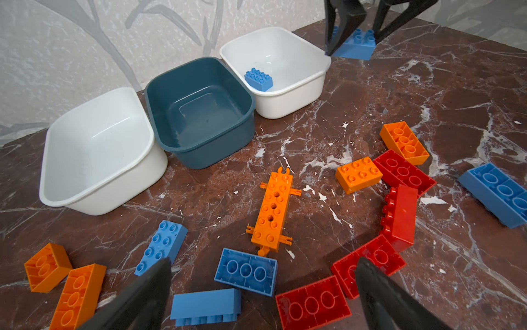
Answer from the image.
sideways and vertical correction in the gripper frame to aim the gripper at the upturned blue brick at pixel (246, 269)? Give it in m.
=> Left by 0.016 meters; down by 0.104 meters
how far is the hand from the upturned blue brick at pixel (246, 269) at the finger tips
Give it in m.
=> Approx. 0.129 meters
